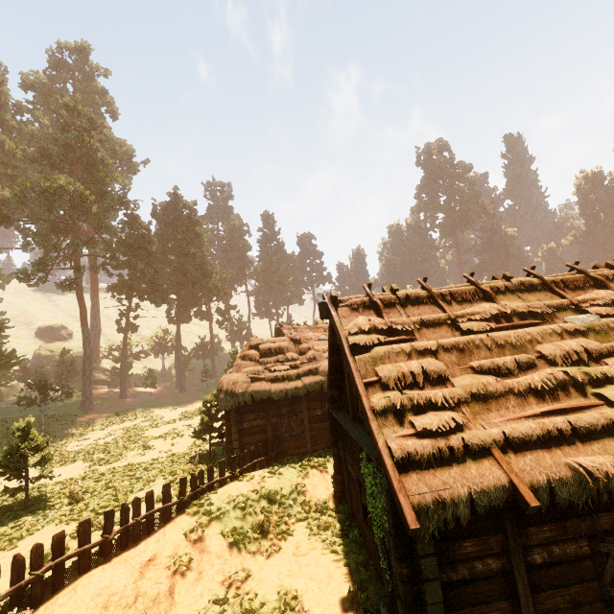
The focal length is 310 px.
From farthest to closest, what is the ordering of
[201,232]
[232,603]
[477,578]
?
[201,232]
[232,603]
[477,578]

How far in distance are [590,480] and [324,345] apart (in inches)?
873

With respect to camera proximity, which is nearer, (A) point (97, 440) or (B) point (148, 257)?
(A) point (97, 440)

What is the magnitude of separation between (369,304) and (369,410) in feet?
12.8

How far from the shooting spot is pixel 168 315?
47.6m

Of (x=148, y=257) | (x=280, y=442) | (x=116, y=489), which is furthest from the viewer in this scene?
(x=148, y=257)

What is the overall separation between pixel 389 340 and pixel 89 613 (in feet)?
31.5

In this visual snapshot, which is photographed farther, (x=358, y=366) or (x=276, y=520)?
(x=276, y=520)

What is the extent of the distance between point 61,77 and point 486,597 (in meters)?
78.0

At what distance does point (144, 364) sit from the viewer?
6278 cm

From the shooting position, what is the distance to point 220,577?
28.8 ft

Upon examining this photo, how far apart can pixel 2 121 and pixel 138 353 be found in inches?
1485

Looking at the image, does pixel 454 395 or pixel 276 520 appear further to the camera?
pixel 276 520

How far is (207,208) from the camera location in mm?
70438

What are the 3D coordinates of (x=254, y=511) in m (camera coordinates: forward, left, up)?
(11.05, 1.88, -7.37)

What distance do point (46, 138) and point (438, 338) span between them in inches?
2387

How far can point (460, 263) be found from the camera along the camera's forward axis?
256 feet

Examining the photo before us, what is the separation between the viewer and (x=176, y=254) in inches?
1845

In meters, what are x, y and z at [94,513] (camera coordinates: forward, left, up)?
(11.16, 7.72, -7.51)

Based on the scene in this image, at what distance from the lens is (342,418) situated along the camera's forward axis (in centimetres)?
1102

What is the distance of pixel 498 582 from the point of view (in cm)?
555

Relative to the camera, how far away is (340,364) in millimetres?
11734

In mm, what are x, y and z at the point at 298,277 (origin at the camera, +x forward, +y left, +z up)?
(74562, 1981, 7107)
